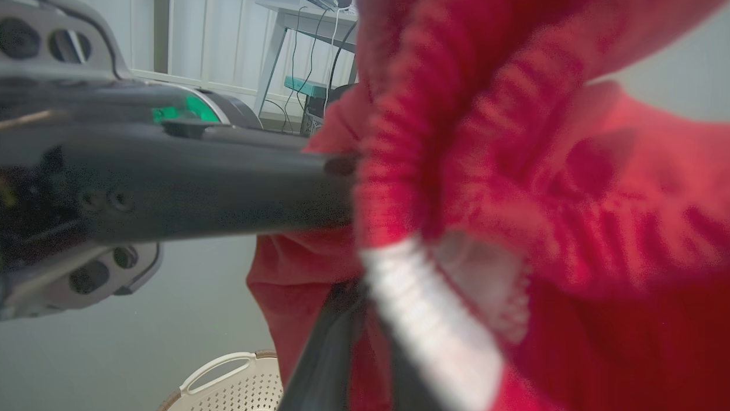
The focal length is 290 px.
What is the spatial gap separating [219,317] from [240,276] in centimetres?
14.8

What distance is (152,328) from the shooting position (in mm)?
597

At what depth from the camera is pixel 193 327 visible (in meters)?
0.63

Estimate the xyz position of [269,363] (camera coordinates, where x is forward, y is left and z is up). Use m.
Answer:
(0.487, 0.160, -0.266)

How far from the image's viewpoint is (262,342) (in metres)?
0.66

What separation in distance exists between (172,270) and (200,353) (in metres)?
0.27

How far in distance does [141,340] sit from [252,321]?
22.1 centimetres

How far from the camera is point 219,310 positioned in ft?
2.28

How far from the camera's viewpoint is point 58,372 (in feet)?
1.52

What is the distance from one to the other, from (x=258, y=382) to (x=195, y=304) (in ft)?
0.95

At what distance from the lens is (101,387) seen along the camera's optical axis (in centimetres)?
47.6

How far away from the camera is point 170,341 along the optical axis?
588mm

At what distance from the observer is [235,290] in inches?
30.20

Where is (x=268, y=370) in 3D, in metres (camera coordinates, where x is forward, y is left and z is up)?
(0.492, 0.164, -0.280)

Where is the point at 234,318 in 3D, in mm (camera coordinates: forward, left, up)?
(692, 312, -269)

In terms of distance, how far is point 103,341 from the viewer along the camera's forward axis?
21.04 inches

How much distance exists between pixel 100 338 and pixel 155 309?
0.11 m

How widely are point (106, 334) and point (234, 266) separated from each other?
328 millimetres
